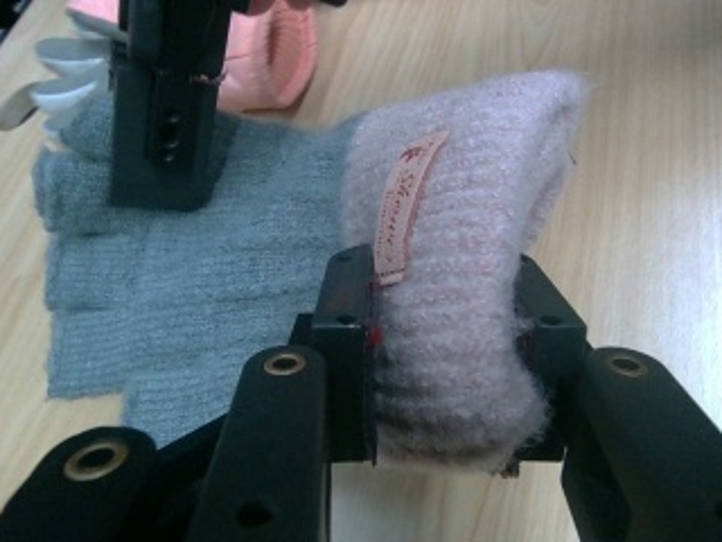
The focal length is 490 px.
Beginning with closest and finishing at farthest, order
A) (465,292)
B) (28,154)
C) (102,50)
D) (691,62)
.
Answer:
(465,292) < (691,62) < (102,50) < (28,154)

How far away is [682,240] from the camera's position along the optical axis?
18.0 cm

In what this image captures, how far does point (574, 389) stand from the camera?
0.07 m

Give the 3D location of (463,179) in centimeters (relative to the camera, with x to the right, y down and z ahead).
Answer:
(2.1, -1.8, 9.7)

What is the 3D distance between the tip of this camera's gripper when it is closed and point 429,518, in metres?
0.10

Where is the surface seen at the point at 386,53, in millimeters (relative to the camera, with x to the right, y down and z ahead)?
(15, -125, 280)

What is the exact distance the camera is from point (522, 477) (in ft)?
0.54

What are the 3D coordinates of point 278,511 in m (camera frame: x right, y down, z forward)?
(-0.008, 0.023, 0.048)

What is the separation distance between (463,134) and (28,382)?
0.27m

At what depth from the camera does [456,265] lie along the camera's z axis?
0.09 m

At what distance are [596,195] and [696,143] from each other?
0.148 ft

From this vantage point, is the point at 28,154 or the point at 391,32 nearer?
the point at 391,32

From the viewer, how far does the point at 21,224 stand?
0.33 metres

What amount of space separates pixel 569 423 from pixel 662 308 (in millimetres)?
127

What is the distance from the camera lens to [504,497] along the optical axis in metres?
0.16

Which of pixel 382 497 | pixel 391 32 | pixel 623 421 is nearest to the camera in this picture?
pixel 623 421

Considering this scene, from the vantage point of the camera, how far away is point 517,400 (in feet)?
0.25

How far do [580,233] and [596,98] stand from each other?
7.1cm

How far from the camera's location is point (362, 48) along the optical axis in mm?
289

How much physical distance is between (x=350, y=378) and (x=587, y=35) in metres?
0.24

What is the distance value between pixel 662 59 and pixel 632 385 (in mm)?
213

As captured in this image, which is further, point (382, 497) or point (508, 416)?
point (382, 497)

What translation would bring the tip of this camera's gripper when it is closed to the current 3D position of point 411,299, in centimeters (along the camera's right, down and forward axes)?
(-0.5, -0.2, -2.1)

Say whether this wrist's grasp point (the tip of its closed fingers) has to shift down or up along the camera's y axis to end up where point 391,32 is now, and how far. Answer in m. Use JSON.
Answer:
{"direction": "up", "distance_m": 0.148}

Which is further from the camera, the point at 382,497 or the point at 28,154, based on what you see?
the point at 28,154

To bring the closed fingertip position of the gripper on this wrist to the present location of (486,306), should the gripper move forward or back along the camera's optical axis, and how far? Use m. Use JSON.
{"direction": "back", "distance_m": 0.029}

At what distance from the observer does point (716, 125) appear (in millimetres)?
194
